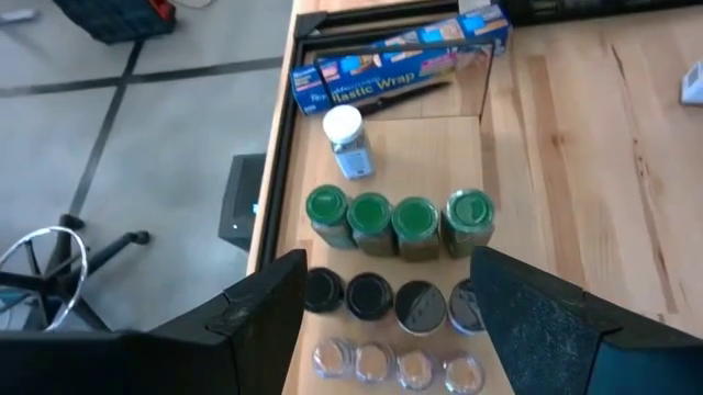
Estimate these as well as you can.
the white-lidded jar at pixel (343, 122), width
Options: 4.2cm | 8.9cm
4.2cm
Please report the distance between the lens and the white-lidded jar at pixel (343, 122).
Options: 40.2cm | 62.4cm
40.2cm
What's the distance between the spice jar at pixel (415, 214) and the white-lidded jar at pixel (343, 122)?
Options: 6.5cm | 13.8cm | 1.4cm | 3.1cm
13.8cm
